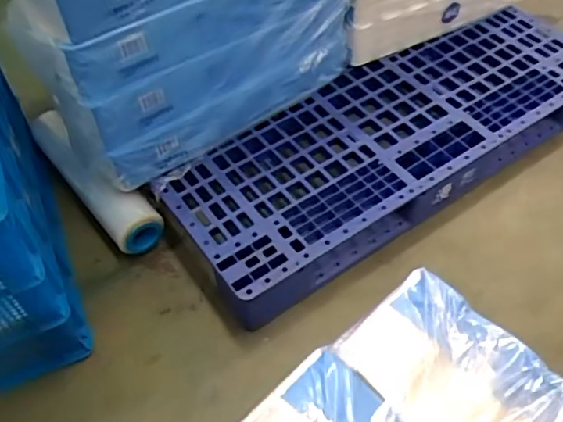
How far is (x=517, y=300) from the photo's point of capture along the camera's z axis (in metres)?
1.368

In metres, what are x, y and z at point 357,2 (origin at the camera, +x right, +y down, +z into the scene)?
(0.205, -0.561, 1.521)

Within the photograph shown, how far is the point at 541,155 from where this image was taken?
161.5 centimetres

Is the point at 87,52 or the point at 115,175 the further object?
the point at 115,175

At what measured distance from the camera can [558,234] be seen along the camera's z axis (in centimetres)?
143.8

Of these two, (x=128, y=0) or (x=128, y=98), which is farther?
(x=128, y=98)

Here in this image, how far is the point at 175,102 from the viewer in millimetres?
1342

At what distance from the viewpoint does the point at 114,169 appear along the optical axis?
51.52 inches

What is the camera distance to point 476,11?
1.817 meters

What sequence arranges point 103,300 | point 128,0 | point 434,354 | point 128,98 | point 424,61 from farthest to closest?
point 424,61 → point 103,300 → point 128,98 → point 128,0 → point 434,354

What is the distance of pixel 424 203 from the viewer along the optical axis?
57.67 inches

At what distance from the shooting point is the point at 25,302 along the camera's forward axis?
110.4 cm

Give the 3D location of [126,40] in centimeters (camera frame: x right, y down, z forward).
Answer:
(-32.3, -35.5, 117.5)

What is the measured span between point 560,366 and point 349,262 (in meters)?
0.552

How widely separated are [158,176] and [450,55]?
3.167ft

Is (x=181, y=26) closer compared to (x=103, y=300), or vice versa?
(x=181, y=26)

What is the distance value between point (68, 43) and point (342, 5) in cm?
70.8

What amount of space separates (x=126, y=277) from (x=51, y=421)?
0.371m

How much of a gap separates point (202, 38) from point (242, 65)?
0.148m

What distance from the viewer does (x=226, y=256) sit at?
1.271 metres

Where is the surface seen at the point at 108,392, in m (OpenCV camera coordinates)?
(-0.378, 0.397, 1.234)

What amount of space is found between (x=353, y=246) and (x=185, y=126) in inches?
20.18

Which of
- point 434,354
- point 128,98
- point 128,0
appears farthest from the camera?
point 128,98
